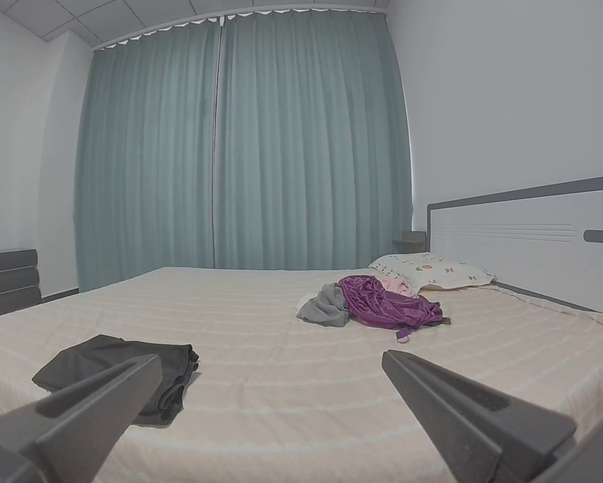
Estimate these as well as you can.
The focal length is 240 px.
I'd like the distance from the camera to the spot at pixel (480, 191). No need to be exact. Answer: ~1.2 metres
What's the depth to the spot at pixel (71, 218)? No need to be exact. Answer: ~1.8 metres
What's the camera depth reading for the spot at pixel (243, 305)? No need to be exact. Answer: ~0.9 metres
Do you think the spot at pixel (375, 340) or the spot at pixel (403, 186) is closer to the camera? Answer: the spot at pixel (375, 340)
